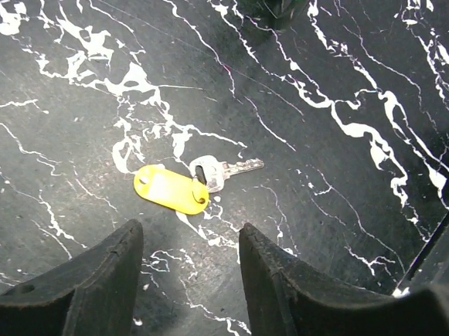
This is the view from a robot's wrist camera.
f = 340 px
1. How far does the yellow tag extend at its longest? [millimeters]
Maybe 49 millimetres.
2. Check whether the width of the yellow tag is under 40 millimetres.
Yes
